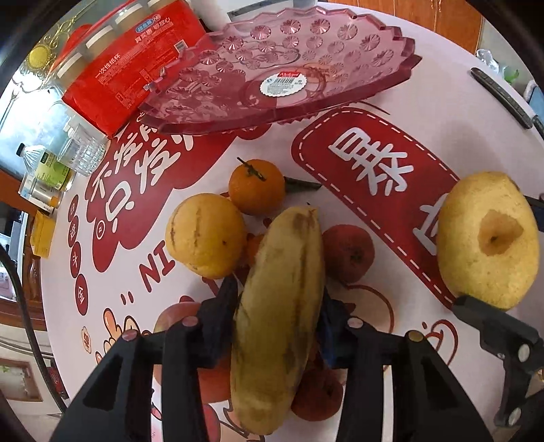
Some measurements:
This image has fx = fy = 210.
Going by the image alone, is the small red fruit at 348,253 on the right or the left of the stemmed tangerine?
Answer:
right
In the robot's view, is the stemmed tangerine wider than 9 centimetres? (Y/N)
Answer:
N.
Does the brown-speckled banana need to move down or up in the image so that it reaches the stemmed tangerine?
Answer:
up
